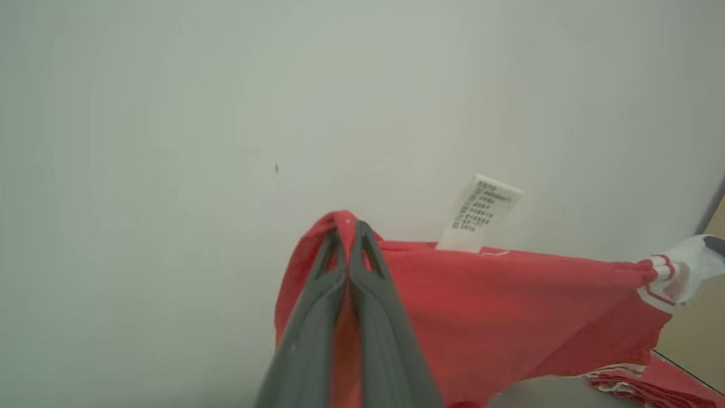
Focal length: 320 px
From the camera, how far is pixel (384,72), in inches? Leave out the unit. 15.3
From the camera, how far is pixel (651,224), in inches? Leave out the unit. 33.7
Find the distance between pixel (105,50) and the camera. [inches] Leave out the unit. 10.4
